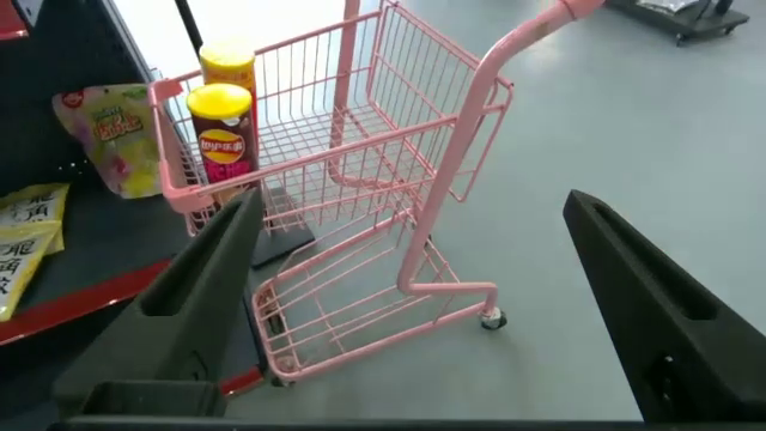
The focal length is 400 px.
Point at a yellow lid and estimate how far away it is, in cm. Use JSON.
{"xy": [217, 101], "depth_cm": 43.0}
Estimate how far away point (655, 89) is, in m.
1.97
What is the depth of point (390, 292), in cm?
120.6
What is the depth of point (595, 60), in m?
2.14
